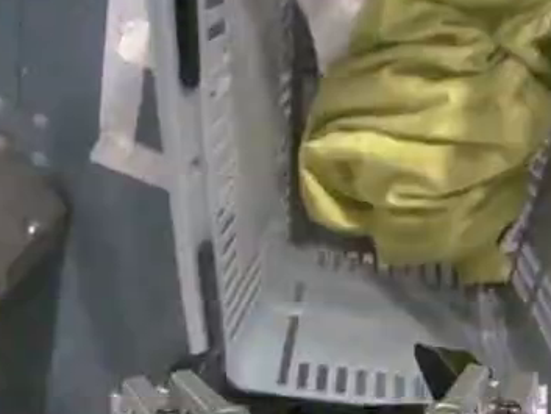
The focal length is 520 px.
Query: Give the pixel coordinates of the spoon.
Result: not visible
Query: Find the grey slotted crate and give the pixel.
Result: [272, 306]
